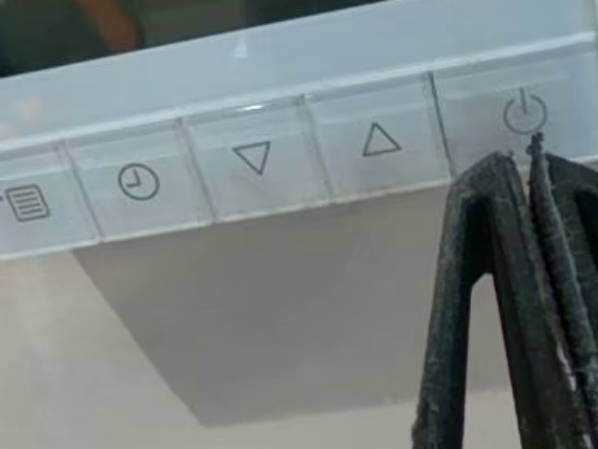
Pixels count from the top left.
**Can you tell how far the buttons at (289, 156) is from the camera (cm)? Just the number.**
12.5

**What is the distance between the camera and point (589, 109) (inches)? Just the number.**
4.6

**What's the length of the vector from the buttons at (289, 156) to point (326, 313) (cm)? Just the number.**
3.8

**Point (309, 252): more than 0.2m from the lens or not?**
no

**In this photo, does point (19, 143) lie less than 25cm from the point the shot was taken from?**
yes

